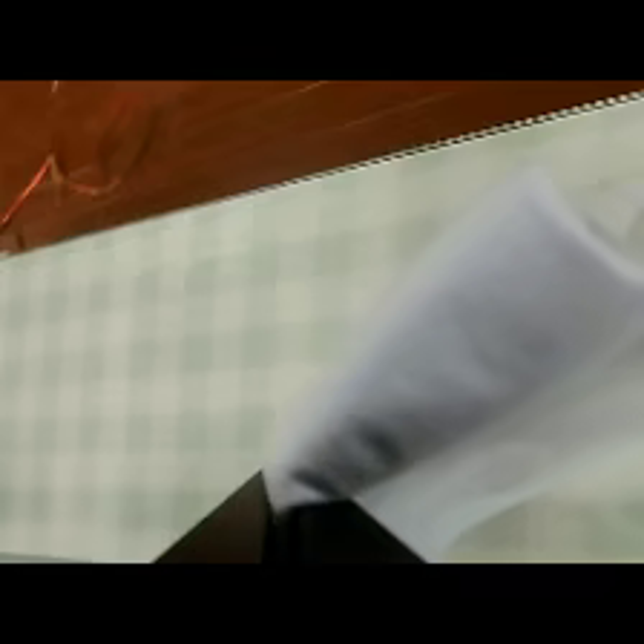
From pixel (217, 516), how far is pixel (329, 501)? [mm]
29 mm.
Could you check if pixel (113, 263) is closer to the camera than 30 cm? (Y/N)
N.
